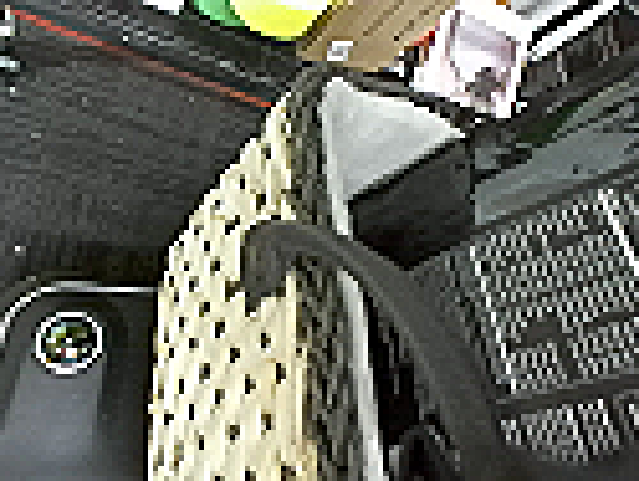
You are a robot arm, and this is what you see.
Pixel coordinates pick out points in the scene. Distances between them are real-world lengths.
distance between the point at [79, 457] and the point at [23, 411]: 6.1 centimeters.
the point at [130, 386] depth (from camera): 45.0 centimeters.
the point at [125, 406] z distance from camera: 44.3 centimeters.
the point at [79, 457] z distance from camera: 41.1 centimeters.
